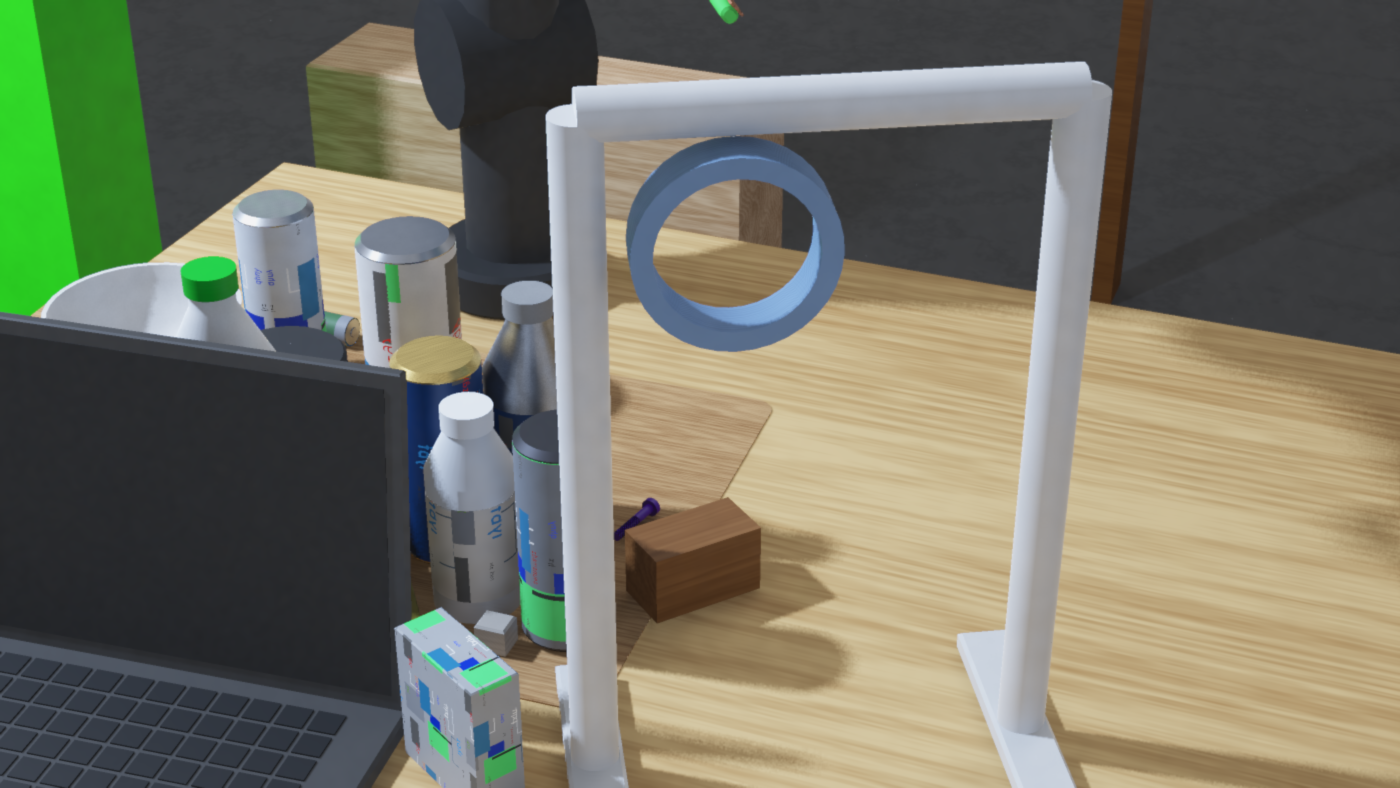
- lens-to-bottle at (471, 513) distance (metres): 1.2
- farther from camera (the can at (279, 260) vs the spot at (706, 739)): can at (279, 260)
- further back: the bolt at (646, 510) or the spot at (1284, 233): spot at (1284, 233)
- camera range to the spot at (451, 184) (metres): 2.8
